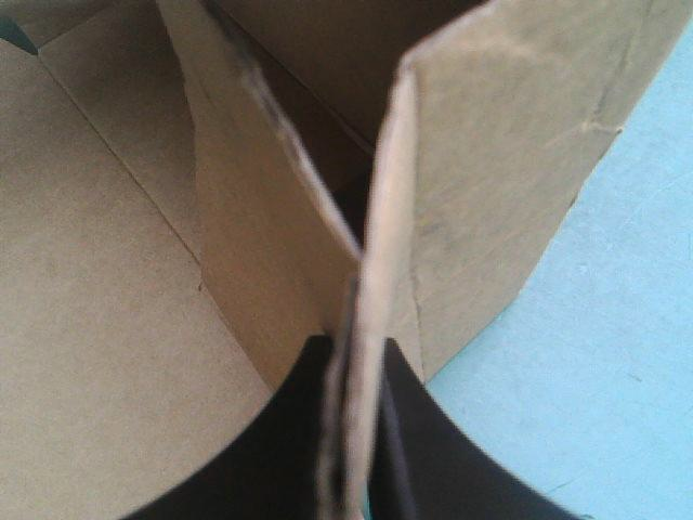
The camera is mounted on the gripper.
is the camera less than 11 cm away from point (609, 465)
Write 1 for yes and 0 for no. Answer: 0
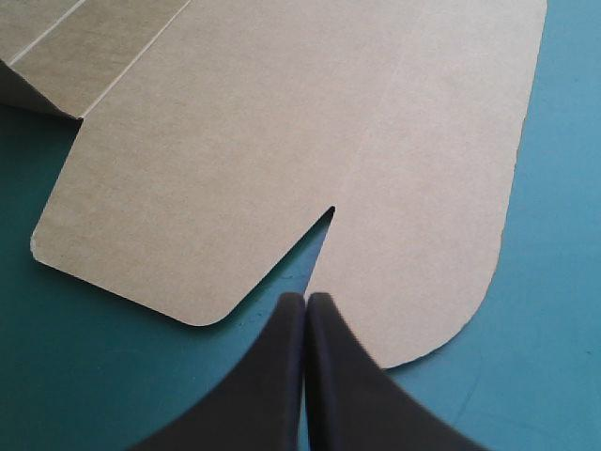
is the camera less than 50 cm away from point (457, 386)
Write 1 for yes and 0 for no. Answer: 1
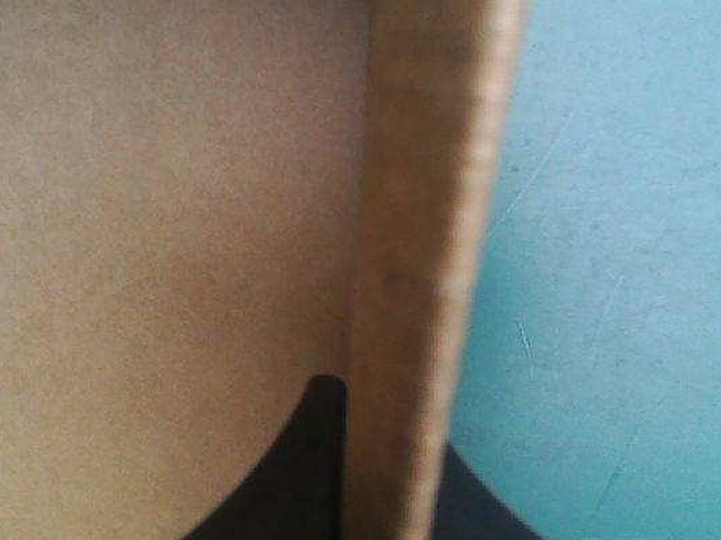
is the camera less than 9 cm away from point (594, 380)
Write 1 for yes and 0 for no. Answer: 0
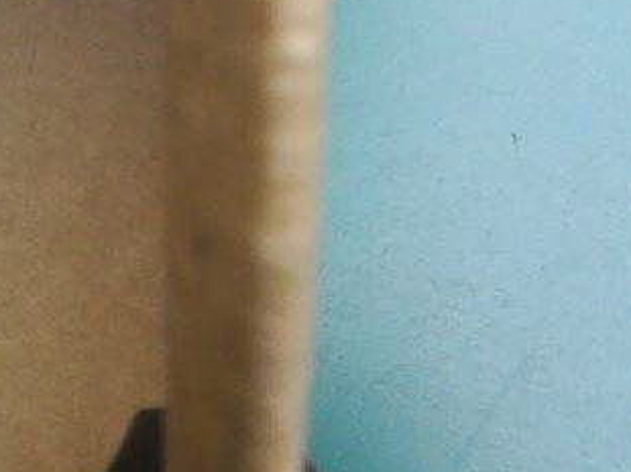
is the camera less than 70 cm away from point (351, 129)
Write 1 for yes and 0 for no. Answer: 1
